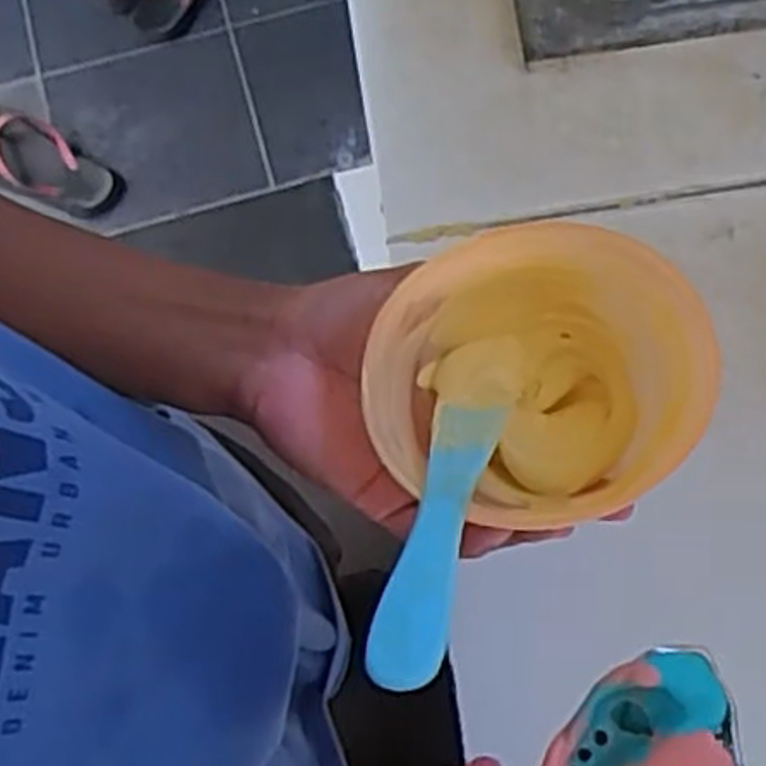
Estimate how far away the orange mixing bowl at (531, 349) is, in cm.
41.6
